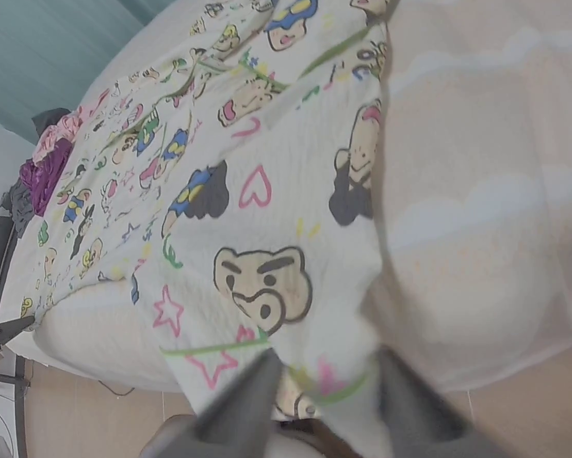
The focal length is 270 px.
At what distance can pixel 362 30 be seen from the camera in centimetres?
12.5

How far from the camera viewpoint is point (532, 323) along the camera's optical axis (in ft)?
0.221

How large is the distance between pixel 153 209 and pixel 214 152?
2.89 inches

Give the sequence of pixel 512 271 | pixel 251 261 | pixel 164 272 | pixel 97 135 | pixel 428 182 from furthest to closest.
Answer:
pixel 97 135
pixel 164 272
pixel 251 261
pixel 428 182
pixel 512 271

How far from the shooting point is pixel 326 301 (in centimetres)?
9.6

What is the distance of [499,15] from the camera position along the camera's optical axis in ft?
0.306

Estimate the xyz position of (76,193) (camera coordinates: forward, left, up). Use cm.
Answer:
(35.2, 32.1, 4.7)

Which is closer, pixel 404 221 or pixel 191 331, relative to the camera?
pixel 404 221

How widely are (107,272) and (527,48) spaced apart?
32.7 cm

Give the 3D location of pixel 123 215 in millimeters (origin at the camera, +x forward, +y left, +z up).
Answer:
(226, 149, 10)

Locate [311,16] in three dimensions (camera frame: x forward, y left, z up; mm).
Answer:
(141, -13, 136)

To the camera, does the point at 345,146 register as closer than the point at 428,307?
No

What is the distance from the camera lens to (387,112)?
11.2 centimetres

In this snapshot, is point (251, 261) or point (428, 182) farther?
point (251, 261)

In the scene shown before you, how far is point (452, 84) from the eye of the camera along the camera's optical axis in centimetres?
9.9

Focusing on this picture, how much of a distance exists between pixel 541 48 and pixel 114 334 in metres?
0.343

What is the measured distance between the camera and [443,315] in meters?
0.082

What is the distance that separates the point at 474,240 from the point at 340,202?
5.2 centimetres

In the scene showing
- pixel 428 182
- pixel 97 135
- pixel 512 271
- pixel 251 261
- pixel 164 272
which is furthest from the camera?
pixel 97 135

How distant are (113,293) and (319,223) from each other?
0.631 feet

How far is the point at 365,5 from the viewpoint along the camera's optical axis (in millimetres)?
125

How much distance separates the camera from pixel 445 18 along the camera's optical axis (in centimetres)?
11.2

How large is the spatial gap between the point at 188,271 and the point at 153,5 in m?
1.850
